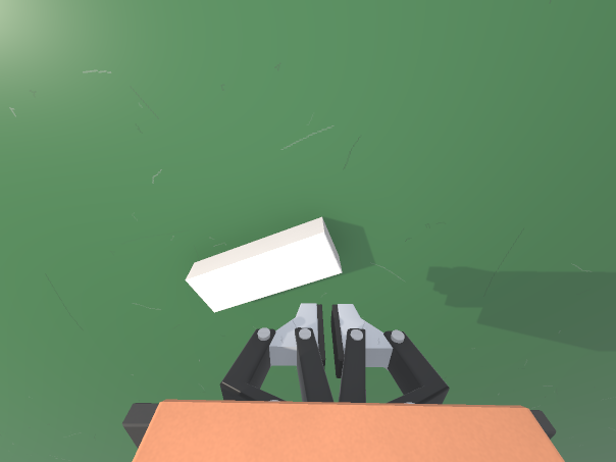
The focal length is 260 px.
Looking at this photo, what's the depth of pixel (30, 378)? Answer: 0.235 metres.
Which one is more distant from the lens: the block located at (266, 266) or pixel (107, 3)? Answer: The block located at (266, 266).
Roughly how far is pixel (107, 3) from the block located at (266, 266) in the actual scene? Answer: 0.130 metres.
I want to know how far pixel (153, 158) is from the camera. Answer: 0.131 metres.
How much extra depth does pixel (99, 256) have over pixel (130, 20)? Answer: 0.061 metres.
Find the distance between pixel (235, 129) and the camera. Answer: 0.125 metres.
